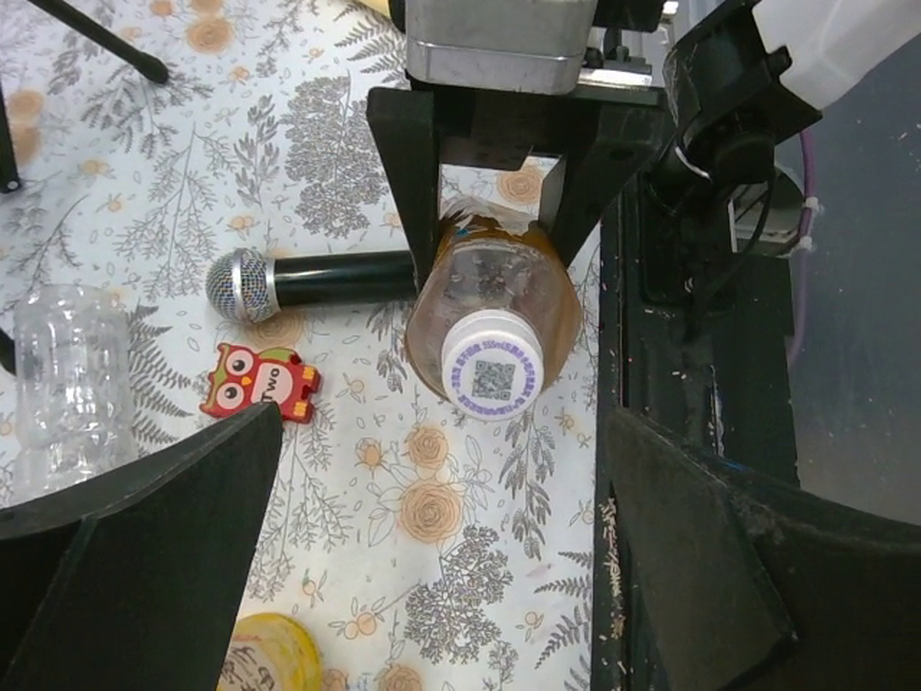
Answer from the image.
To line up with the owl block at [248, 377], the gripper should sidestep left.
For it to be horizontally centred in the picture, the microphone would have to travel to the right.
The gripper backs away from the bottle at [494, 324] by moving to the left.
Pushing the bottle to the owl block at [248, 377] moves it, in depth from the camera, farther
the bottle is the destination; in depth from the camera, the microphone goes closer
